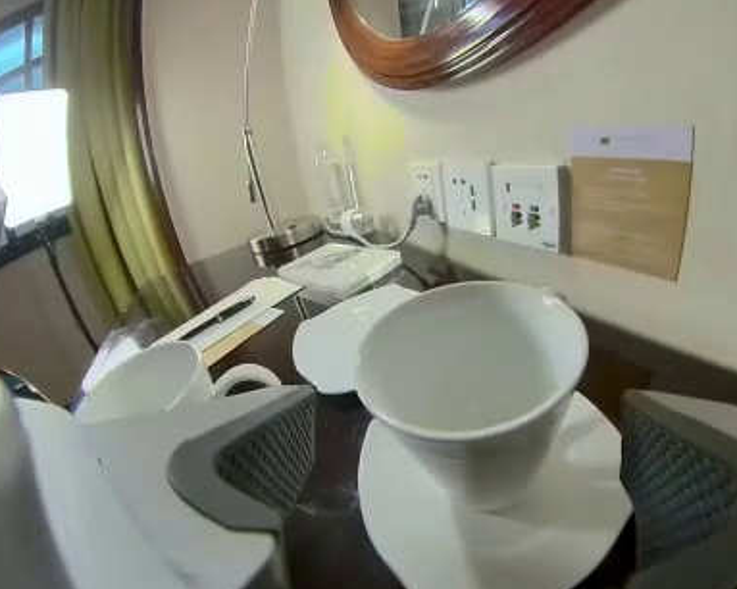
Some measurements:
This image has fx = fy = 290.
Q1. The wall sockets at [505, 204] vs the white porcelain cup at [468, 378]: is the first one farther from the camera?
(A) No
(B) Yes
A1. B

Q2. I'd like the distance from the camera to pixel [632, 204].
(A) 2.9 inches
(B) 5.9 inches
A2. B

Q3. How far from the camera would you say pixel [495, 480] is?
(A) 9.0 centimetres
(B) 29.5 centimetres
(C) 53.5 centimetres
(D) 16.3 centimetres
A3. A

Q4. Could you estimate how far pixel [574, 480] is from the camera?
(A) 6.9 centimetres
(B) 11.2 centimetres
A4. B

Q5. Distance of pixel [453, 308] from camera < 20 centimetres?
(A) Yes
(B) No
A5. A

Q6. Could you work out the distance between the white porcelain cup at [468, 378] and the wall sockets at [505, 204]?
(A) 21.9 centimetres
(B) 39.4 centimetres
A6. A

